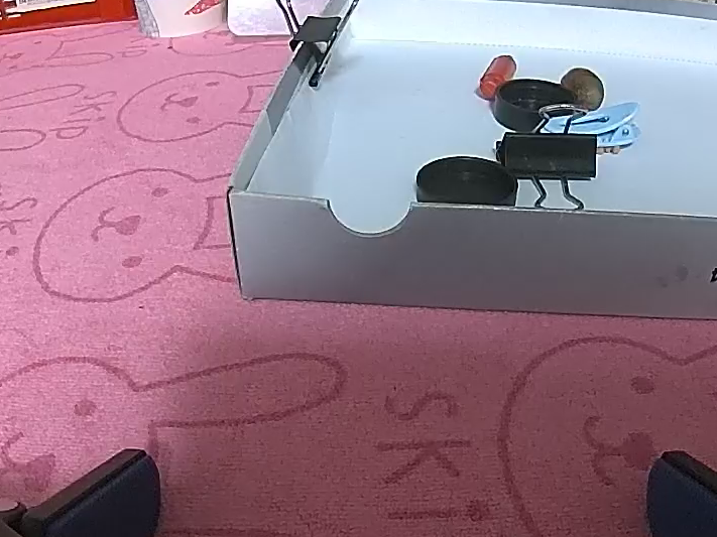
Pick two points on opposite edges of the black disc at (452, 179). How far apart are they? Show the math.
Real span ≈ 3.4 cm
Opposite edges: (417, 178), (517, 183)
Apparent span = √((517 - 417)² + (183 - 178)²) = 100 px
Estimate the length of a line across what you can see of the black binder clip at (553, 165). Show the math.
Real span ≈ 2.8 cm
Opposite edges: (530, 182), (594, 136)
Apparent span = √((594 - 530)² + (182 - 136)²) = 79 px
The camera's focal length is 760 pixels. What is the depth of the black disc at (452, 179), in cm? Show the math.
Distance from the camera = focal length × real span / apparent span = 760 × 3.4 / 100 = 25.8 cm
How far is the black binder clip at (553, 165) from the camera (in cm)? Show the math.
Distance from the camera = focal length × real span / apparent span = 760 × 2.8 / 79 = 26.9 cm
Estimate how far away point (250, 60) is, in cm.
36.7
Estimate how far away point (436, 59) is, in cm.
35.1
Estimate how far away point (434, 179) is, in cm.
24.9
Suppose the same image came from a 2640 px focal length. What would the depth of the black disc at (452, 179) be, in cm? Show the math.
Distance from the camera = focal length × real span / apparent span = 2640 × 3.4 / 100 = 89.8 cm
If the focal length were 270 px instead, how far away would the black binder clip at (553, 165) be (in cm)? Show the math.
Distance from the camera = focal length × real span / apparent span = 270 × 2.8 / 79 = 9.6 cm
